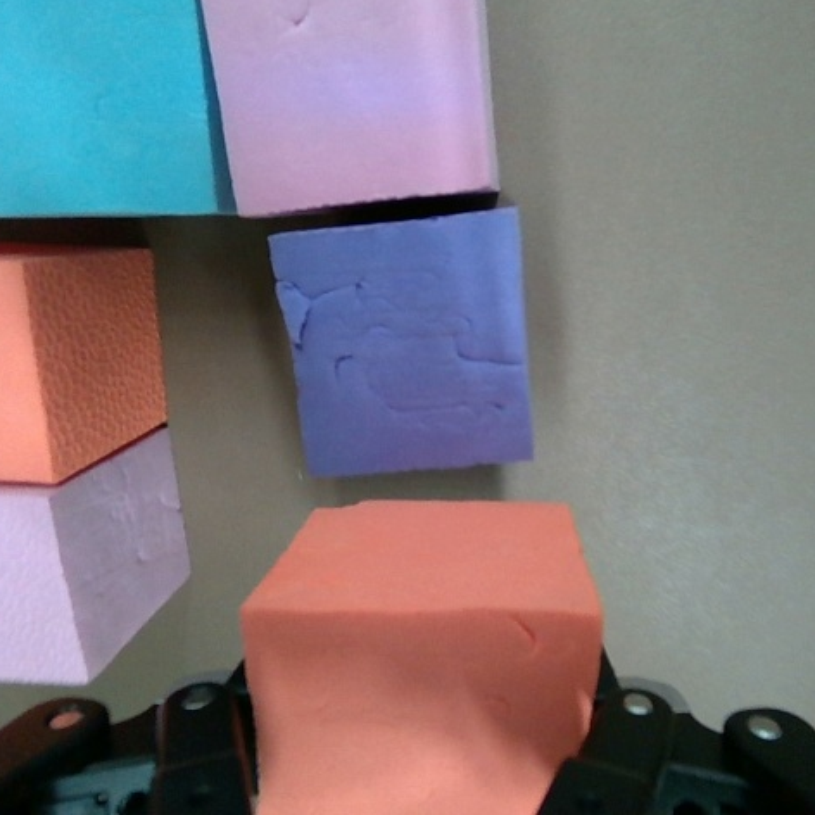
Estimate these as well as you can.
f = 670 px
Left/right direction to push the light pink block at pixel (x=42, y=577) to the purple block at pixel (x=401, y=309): right.
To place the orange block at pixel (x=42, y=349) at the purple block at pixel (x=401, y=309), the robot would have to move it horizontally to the right in the image.
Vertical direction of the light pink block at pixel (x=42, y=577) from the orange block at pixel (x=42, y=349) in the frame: down
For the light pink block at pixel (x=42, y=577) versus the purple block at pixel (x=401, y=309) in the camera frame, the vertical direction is down.
